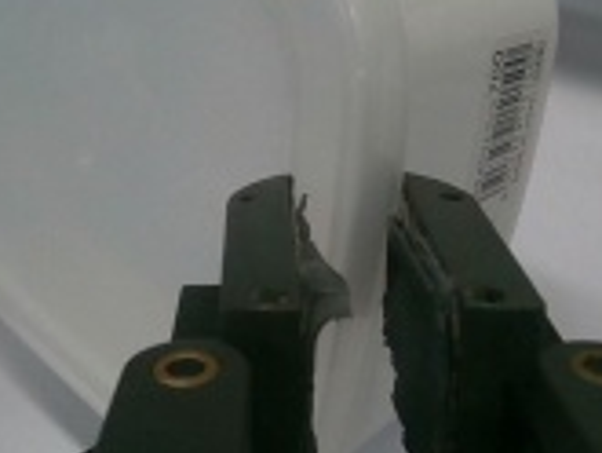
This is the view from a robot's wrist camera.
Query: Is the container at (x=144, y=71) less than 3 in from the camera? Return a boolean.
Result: false
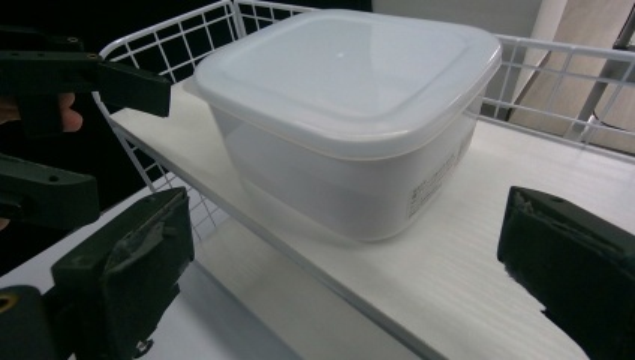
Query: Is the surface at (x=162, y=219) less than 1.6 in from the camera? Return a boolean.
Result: false
